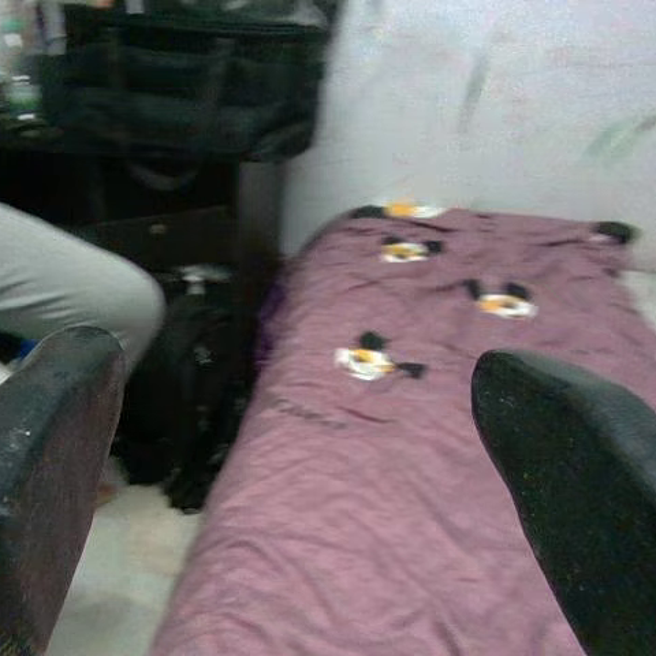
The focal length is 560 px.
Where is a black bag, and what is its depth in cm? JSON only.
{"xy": [196, 81], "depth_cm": 90.3}
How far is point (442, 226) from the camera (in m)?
1.191
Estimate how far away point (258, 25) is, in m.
0.875
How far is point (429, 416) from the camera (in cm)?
71.1
